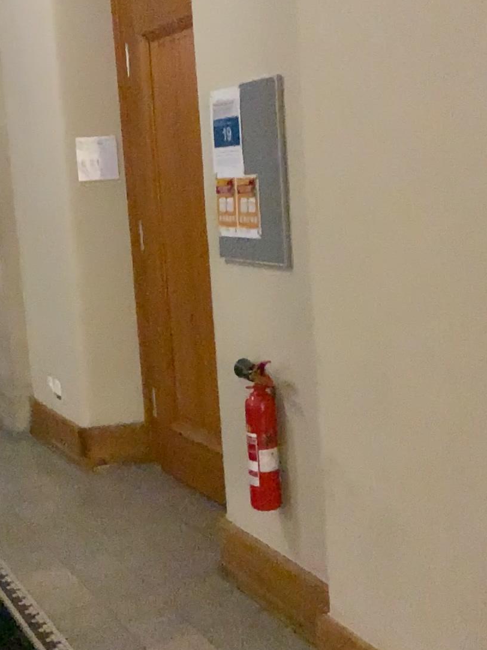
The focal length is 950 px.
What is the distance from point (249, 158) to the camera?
3.12m

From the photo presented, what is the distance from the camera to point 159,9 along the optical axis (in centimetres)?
436

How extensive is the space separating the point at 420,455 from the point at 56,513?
2383mm

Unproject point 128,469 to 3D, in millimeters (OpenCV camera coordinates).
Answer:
(-597, 741, 4935)

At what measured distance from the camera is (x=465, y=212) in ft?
7.01

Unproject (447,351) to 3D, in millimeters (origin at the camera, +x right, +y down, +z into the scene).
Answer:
(474, 61, 2260)

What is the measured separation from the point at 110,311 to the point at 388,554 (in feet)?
8.69

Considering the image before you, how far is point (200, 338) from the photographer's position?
4376 mm

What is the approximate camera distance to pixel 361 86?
2395 millimetres

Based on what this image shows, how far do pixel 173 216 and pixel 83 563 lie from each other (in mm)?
1701

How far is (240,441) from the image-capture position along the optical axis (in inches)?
127

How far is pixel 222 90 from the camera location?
10.6 ft

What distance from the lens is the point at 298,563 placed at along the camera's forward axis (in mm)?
3229

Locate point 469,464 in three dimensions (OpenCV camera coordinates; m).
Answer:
(0.52, 0.32, 2.25)

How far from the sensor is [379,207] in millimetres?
2403
